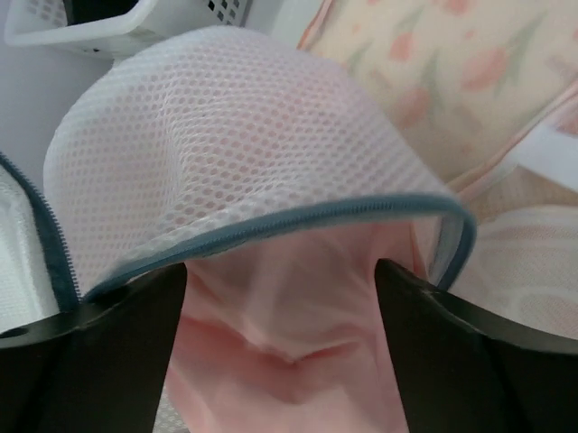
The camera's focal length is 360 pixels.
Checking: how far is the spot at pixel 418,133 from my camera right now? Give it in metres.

Around 0.219 metres.

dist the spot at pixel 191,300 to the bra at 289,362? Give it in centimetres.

Around 5.7 centimetres.

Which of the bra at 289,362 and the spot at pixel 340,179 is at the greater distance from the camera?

The bra at 289,362.

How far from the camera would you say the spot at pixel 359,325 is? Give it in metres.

Around 0.169 metres.

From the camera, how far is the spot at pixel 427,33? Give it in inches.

Around 8.9 inches.

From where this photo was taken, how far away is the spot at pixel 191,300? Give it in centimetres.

Around 16.4 centimetres.

